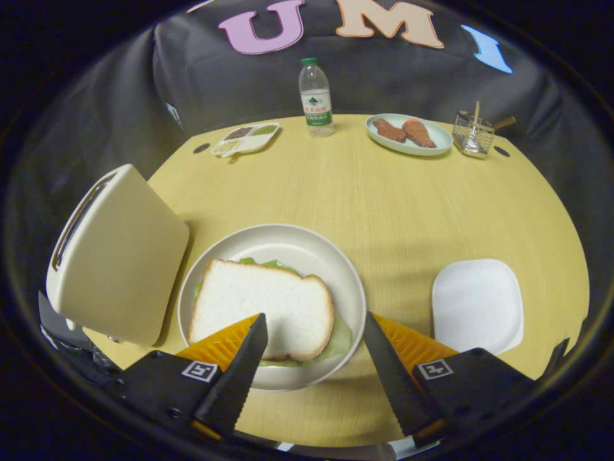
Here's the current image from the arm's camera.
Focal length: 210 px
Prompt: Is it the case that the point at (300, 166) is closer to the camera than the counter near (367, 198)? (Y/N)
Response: N.

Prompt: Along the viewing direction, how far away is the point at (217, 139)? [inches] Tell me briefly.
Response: The depth of the point at (217, 139) is 22.7 inches.

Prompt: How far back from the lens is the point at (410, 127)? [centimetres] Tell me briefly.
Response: The estimated depth of the point at (410, 127) from the camera is 42.0 centimetres.

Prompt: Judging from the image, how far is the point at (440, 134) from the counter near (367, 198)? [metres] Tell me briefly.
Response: The real-world distance between the point at (440, 134) and the counter near (367, 198) is approximately 0.349 metres.

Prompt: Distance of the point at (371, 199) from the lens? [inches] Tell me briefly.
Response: The camera sees the point at (371, 199) at a depth of 12.3 inches.

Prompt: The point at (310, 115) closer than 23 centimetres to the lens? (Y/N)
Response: N.

